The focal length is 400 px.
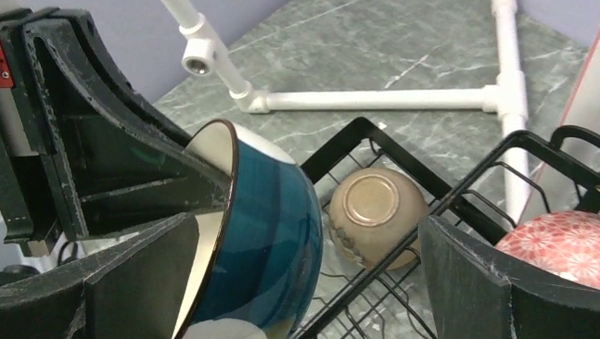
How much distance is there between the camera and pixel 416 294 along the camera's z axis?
1.422 ft

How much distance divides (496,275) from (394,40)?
58.2 cm

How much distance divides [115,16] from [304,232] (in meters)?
0.578

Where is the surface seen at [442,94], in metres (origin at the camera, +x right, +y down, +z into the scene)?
(0.186, -0.098, 0.512)

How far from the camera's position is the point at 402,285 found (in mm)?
442

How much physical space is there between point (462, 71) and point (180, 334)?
1.743ft

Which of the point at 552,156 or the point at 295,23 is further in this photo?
the point at 295,23

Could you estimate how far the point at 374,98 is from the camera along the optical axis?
0.545 meters

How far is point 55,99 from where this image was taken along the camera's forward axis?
0.170m

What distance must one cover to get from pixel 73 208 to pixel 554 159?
248 mm

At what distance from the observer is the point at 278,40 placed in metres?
0.688

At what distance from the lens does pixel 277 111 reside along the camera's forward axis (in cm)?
61.3

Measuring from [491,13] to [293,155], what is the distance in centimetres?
36.2

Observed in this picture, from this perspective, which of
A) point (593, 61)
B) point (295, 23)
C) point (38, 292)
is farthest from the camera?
point (295, 23)

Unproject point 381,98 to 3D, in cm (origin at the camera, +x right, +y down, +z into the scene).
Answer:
(11.1, -9.6, 54.1)

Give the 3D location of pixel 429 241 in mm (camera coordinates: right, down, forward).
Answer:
(43, 24, 130)

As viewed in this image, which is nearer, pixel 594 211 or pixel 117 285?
pixel 117 285

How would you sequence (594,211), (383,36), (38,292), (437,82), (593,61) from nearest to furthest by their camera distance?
(38,292) → (593,61) → (594,211) → (437,82) → (383,36)

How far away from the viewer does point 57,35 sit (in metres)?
0.161

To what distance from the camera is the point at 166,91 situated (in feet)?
2.351

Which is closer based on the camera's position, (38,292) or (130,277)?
(38,292)

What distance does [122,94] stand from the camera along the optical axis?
201 mm

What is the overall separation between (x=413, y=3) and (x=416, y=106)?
0.214m
